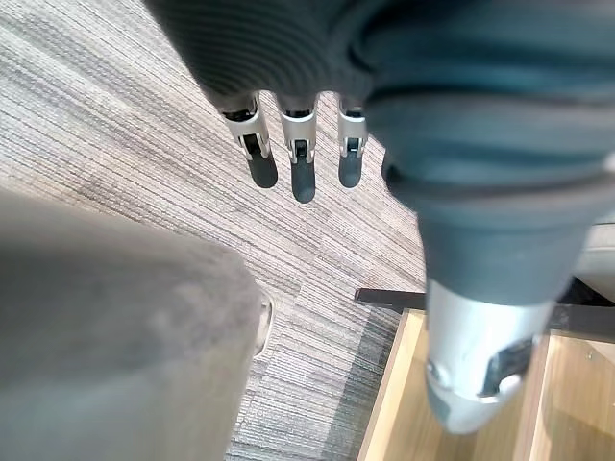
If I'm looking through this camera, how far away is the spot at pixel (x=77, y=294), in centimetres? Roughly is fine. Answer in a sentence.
The depth of the spot at pixel (x=77, y=294) is 12 centimetres.
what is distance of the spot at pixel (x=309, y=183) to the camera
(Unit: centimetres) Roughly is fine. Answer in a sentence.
The distance from the camera to the spot at pixel (x=309, y=183) is 15 centimetres.
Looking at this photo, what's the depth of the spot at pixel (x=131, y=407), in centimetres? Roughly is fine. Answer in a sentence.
From where the picture was taken, the spot at pixel (x=131, y=407) is about 11 centimetres away.
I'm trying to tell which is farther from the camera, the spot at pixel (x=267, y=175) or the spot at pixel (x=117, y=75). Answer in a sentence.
Out of the spot at pixel (x=267, y=175) and the spot at pixel (x=117, y=75), the one further from the camera is the spot at pixel (x=117, y=75).
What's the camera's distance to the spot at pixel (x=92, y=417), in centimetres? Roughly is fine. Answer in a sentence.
The spot at pixel (x=92, y=417) is at a depth of 9 centimetres.
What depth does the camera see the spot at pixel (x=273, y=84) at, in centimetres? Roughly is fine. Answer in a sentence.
From where the picture was taken, the spot at pixel (x=273, y=84) is about 7 centimetres away.
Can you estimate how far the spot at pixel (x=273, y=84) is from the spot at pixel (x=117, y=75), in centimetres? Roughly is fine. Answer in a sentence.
Between the spot at pixel (x=117, y=75) and the spot at pixel (x=273, y=84), the distance is 38 centimetres.
